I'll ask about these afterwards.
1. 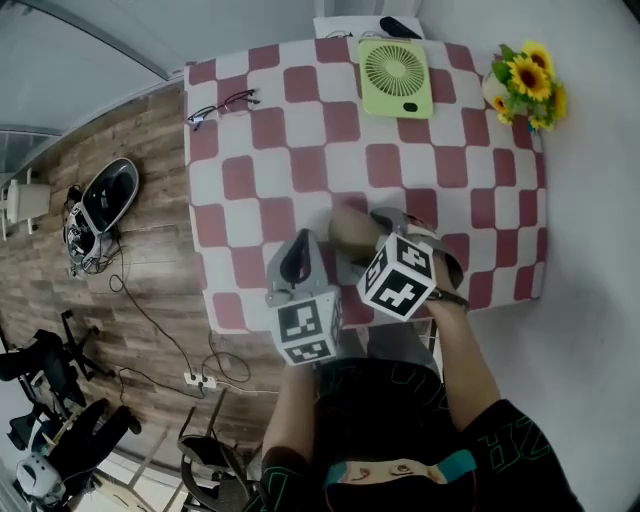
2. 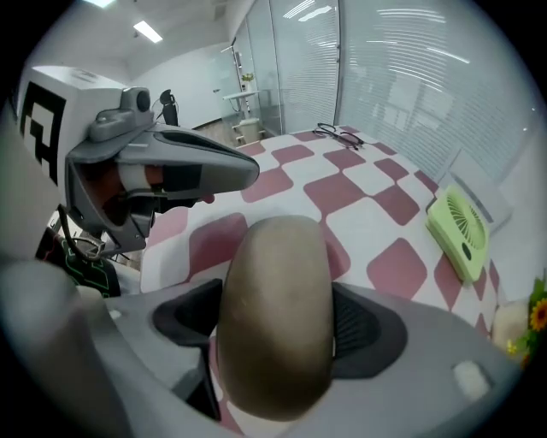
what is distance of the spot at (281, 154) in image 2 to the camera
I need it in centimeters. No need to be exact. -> 26 cm
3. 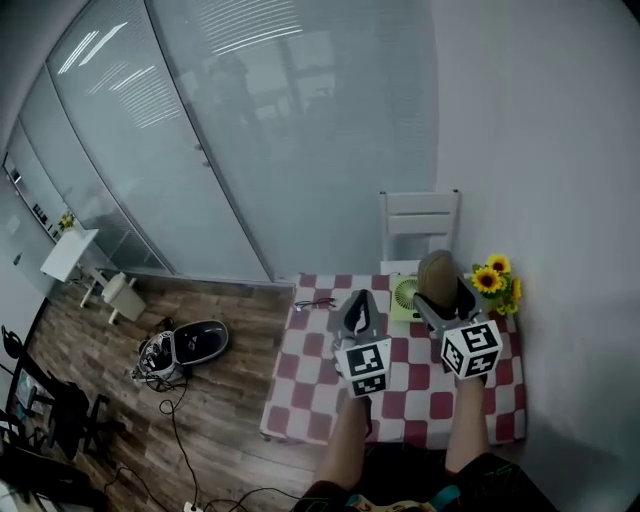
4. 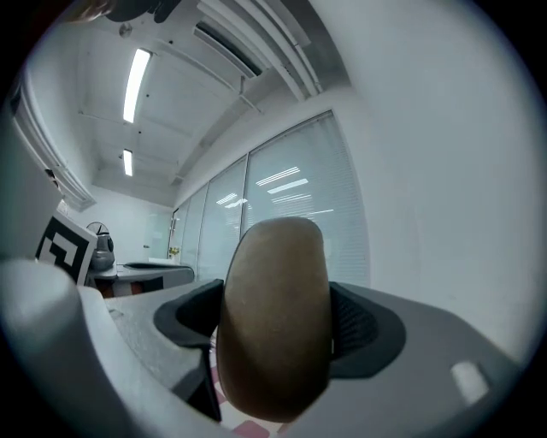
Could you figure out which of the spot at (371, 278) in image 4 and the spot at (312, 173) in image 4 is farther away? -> The spot at (312, 173) in image 4
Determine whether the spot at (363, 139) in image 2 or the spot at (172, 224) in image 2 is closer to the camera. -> The spot at (172, 224) in image 2
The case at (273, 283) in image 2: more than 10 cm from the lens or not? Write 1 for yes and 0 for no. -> 0
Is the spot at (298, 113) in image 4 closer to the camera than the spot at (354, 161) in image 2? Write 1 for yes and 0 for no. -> 0
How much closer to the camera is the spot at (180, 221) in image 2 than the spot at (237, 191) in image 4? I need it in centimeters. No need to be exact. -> 137 cm
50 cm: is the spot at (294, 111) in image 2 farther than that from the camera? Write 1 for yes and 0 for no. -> 1
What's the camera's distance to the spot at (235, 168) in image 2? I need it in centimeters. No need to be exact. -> 10 cm
